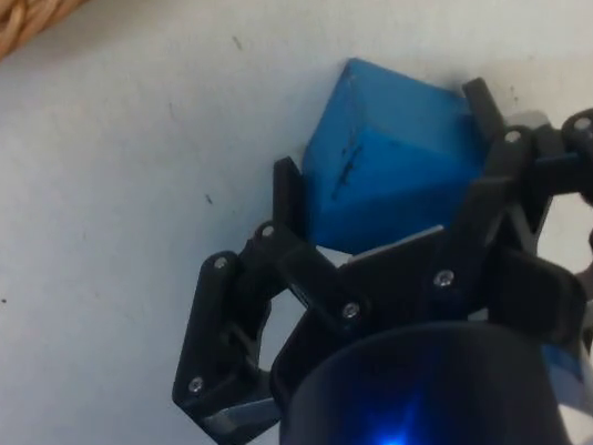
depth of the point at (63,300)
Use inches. 12.4 in.
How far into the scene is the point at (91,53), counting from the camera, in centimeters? I'd estimate 23.9 cm.
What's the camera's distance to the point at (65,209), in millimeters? I'd say 281 mm.
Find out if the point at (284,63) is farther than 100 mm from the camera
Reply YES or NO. YES
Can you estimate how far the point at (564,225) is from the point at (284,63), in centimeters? ~14.3 cm
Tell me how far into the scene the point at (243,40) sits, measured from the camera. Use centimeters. 23.7 cm or so.
